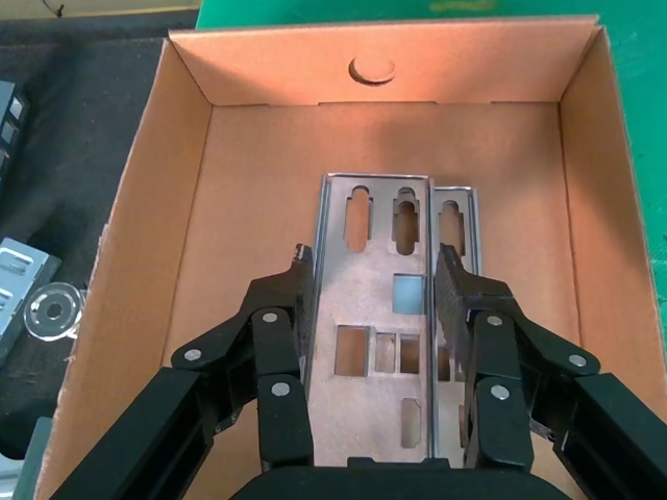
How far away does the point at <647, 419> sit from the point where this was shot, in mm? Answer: 88 millimetres.
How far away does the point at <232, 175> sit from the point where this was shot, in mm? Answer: 255 millimetres.
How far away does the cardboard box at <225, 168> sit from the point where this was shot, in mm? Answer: 257 millimetres.
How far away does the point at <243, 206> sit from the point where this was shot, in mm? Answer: 248 millimetres.
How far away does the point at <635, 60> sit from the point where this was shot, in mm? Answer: 240 millimetres.
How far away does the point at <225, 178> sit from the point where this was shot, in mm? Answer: 255 millimetres.
